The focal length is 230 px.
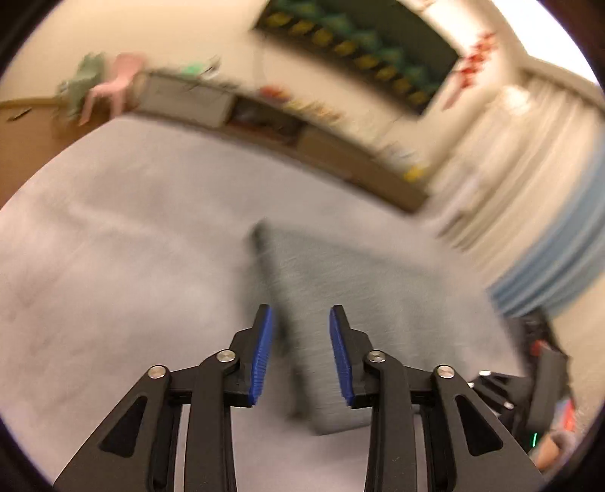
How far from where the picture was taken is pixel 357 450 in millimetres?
202

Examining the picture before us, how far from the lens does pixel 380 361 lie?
77mm

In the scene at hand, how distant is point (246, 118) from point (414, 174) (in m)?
1.506

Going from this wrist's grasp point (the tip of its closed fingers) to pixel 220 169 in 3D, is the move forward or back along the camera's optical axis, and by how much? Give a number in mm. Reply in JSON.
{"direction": "forward", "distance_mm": 300}

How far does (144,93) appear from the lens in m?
1.076

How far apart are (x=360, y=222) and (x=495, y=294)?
1923mm

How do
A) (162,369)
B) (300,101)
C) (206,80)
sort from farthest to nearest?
1. (300,101)
2. (206,80)
3. (162,369)

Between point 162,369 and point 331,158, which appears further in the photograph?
point 331,158

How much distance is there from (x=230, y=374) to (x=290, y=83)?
1.955m

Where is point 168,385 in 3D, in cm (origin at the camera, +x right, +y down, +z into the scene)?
(-4.6, 4.7, 6.3)

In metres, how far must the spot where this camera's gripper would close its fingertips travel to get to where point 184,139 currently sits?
0.519

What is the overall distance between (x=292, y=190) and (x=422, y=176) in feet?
6.615

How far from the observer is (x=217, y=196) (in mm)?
370

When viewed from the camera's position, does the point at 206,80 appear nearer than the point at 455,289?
No

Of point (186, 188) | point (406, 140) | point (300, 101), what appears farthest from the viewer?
point (406, 140)

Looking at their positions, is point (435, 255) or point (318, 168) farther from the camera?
point (318, 168)

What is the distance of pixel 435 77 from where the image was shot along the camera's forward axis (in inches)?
51.57

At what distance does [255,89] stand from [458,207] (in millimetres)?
2050

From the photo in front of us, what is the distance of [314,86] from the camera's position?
4.973 feet

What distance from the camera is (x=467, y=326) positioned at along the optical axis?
47.8 centimetres

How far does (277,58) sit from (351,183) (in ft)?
3.860

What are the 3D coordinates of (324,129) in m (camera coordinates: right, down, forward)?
(0.177, -0.844, 1.459)

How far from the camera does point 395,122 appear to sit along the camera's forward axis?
1.759 metres

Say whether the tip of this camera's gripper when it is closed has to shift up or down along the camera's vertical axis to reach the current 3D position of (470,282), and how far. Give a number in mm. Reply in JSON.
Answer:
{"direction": "down", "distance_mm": 79}

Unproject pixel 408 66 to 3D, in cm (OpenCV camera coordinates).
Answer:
(87.1, -147.7, 127.0)

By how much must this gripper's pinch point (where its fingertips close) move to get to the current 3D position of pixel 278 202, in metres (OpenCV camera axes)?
(-0.039, -0.129, 0.306)

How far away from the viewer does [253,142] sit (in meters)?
1.488
